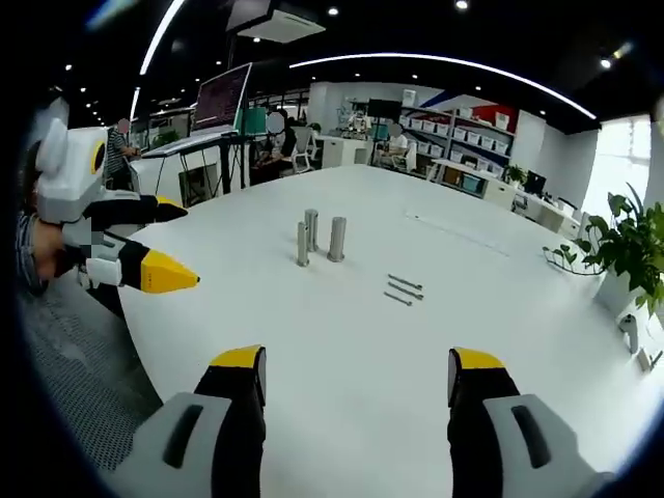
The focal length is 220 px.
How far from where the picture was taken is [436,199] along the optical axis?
0.716 meters

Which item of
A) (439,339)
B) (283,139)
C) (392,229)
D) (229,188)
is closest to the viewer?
(439,339)

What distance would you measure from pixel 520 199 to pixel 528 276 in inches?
161.81

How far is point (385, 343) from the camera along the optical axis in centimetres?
20.9

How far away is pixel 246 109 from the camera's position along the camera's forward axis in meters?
1.384

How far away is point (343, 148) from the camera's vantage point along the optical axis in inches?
125.44

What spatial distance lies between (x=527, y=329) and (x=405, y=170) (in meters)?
4.427

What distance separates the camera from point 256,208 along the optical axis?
47.2 centimetres

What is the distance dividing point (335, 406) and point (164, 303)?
0.234 metres

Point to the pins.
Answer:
[312, 228]

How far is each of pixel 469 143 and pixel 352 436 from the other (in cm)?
528.7

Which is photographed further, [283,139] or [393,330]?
[283,139]

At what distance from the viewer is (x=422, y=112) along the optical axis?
13.920 feet

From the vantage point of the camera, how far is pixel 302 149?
243.9 centimetres

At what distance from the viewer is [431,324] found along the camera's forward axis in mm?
236

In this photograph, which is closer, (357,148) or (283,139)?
(283,139)

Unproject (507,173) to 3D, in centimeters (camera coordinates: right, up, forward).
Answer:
(239.9, 118.1, 242.8)

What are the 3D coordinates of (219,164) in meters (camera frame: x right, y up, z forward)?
(-1.173, 0.835, 1.687)
